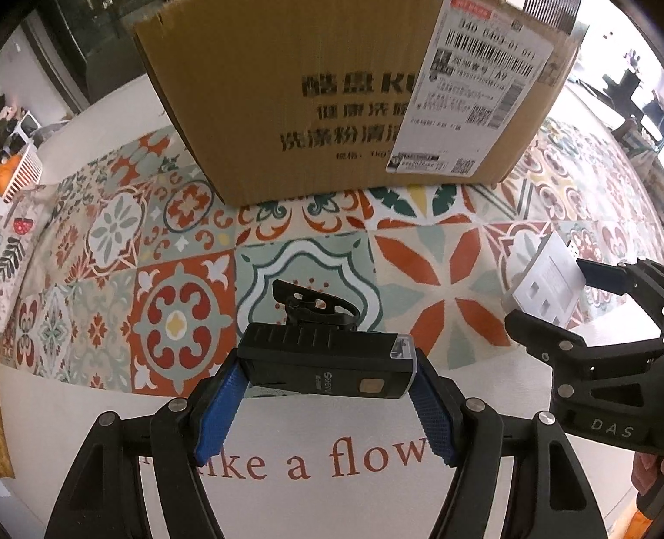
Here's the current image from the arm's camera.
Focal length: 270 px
* **closer to viewer the spot at pixel [139, 121] vs the spot at pixel [299, 264]:** The spot at pixel [299, 264].
* **sensor-to-spot at pixel [260, 291] distance:** 16.8 cm.
* **the spot at pixel [370, 287] distance to camera:** 16.7 cm.
* **the spot at pixel [238, 136]-the spot at pixel [380, 324] closer to camera:** The spot at pixel [238, 136].
* **3D dist the spot at pixel [260, 291] to the spot at pixel [555, 262]:** 19.7 cm.
* **the spot at pixel [238, 136] to the spot at pixel [380, 324] straight line:** 13.6 cm.
* **the spot at pixel [555, 262] observed depth:** 13.0 cm.
